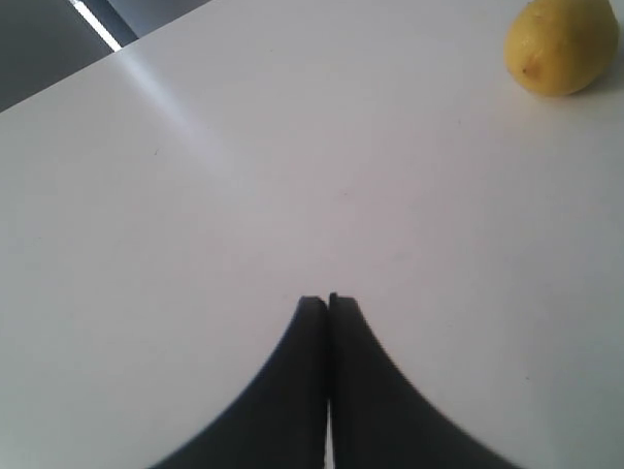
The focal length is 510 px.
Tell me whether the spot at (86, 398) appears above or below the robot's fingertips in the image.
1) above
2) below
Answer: 2
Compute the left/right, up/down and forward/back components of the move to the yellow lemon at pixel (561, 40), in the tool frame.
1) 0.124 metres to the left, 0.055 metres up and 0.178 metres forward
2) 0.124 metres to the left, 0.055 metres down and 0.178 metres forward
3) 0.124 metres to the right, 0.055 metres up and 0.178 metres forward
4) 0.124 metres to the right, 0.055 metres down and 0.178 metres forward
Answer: 3
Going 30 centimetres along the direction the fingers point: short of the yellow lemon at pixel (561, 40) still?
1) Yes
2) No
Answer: 2
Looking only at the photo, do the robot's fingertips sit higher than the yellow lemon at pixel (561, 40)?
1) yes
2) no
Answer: 2
